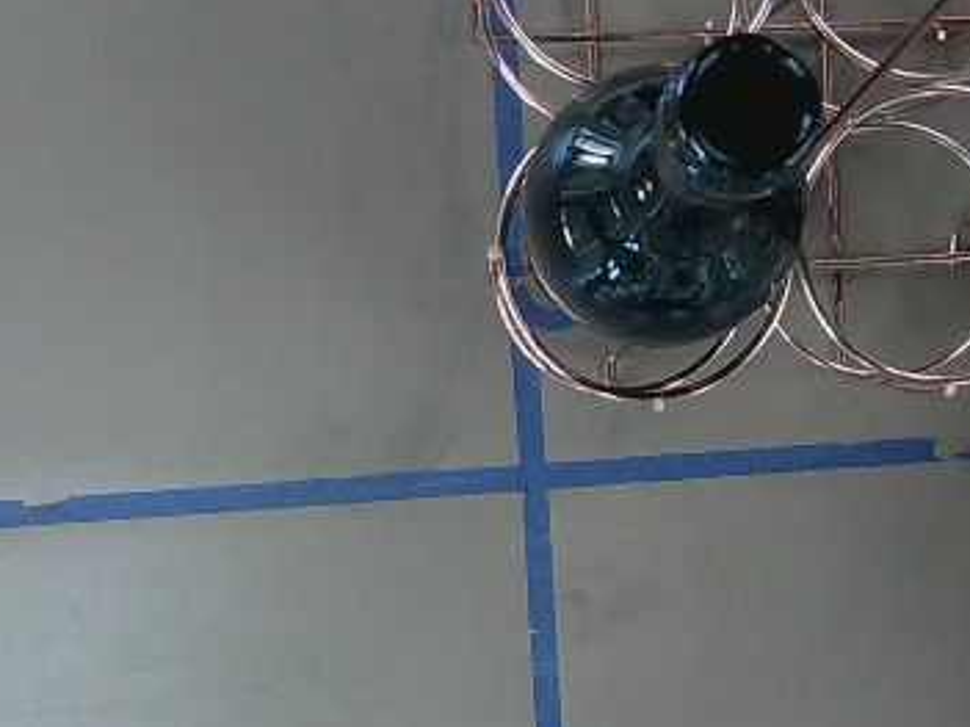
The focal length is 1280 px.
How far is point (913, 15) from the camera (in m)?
0.479
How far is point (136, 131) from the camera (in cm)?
46.9
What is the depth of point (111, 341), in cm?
47.2
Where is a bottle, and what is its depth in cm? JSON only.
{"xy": [667, 252], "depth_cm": 30.6}
